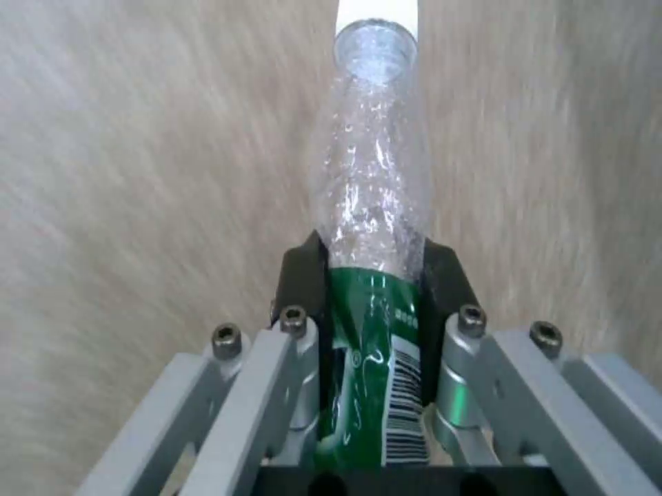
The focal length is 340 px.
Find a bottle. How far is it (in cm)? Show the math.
Pixel: (371, 162)
Edge pixels: (320, 234), (426, 232)
Size in the image = √((426 − 320)² + (234 − 232)²) = 106 px
True size ≈ 3.6 cm
Depth = focal length × true size ÷ size in the image = 340 × 3.6 ÷ 106 = 11.5 cm
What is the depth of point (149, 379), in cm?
19.1
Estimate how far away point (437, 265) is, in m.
0.110
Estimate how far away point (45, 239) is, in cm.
20.3
